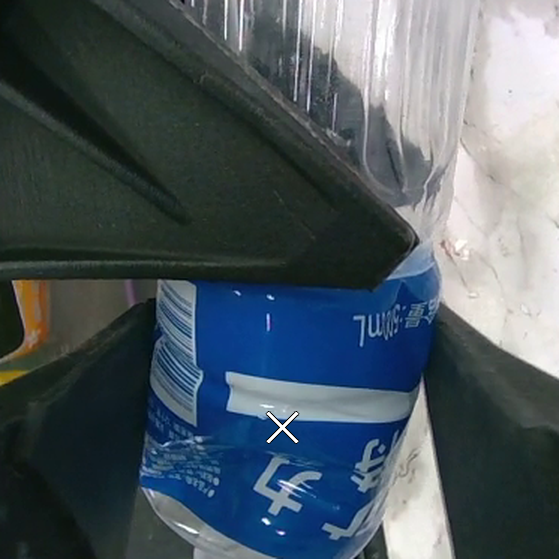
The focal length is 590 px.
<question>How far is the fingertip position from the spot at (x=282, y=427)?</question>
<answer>4.0 centimeters</answer>
